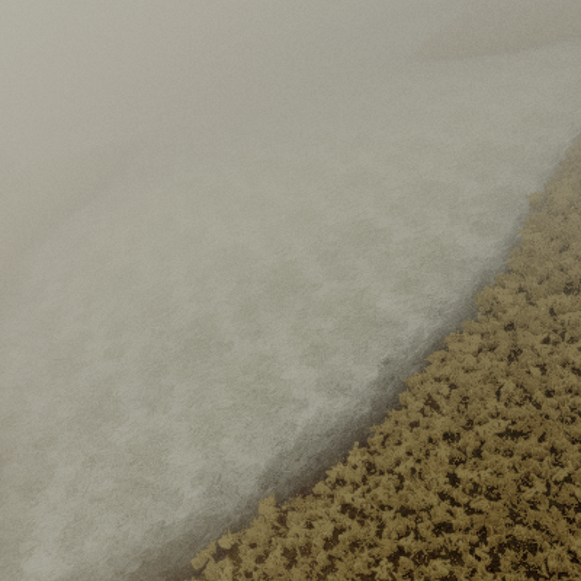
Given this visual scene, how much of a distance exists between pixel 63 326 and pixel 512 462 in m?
23.0

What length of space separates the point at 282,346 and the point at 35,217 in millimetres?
34275

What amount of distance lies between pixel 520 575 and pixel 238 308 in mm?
15532

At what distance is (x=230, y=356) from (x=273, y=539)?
8.92 meters

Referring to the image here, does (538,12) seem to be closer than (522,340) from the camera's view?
No

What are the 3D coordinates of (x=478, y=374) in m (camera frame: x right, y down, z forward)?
(5.59, 2.55, 13.84)

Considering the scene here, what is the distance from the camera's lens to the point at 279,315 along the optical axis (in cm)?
2067

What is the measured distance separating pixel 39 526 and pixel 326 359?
443 inches

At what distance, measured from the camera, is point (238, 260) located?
26359 millimetres

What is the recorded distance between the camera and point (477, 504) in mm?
10756

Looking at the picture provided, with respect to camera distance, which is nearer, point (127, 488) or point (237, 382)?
point (127, 488)

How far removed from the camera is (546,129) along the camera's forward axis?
28816 millimetres

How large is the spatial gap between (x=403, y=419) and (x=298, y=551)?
4932 mm

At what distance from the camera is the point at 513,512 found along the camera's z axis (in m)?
10.7

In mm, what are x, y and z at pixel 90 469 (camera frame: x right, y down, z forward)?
(-7123, 6403, 15677)

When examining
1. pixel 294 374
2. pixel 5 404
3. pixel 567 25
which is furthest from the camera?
pixel 567 25

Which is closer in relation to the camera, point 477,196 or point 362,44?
point 477,196

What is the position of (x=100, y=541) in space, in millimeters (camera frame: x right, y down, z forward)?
(-5761, 7604, 13112)

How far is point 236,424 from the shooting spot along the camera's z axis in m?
15.8

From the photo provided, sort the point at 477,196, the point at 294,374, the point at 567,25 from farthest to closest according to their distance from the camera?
the point at 567,25 > the point at 477,196 > the point at 294,374
